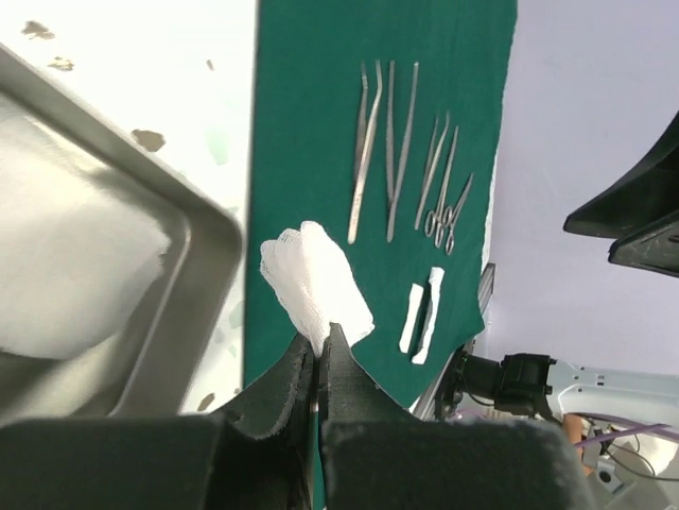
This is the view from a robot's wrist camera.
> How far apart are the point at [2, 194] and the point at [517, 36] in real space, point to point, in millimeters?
779 mm
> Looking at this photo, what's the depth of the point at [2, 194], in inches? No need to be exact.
4 in
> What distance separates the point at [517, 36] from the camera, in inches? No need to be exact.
27 in
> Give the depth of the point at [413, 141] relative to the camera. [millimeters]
364 mm
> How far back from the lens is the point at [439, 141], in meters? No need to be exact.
0.43 m
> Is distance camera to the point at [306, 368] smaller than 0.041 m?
nope
